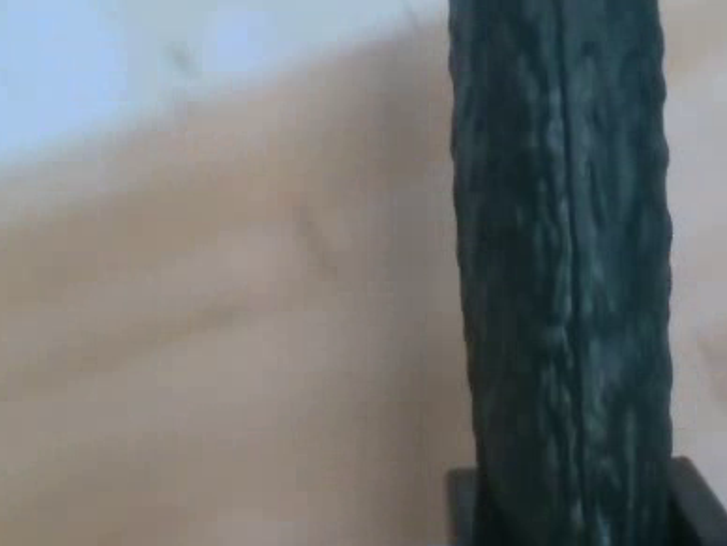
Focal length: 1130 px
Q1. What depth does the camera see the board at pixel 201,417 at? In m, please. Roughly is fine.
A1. Around 0.32 metres

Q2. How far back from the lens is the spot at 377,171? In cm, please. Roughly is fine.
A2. Around 34 centimetres

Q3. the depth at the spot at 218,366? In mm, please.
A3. Around 325 millimetres

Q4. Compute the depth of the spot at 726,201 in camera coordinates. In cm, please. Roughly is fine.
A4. Around 32 centimetres

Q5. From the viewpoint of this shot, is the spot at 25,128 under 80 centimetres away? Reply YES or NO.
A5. YES

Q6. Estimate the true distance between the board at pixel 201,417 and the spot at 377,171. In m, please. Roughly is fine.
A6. Around 0.09 metres

